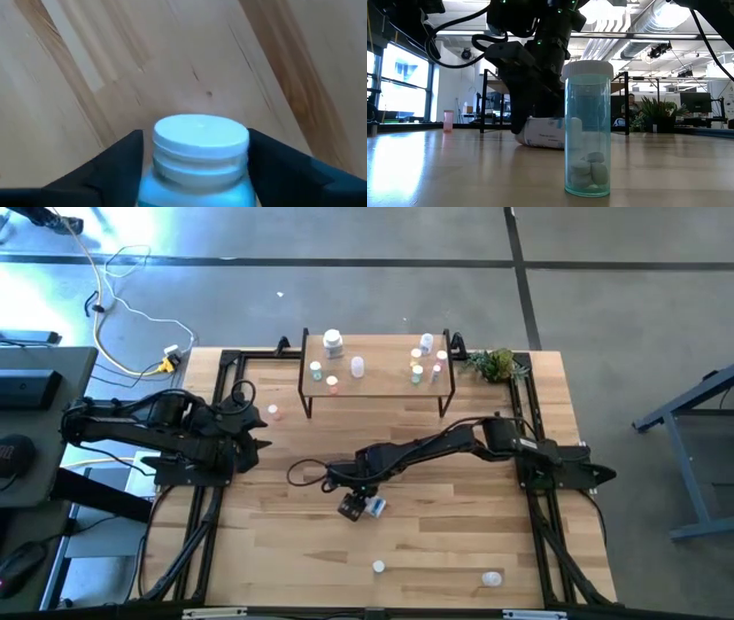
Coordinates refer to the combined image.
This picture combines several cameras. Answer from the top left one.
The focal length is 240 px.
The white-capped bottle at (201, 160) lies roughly 2.7 centimetres from the fingertips.
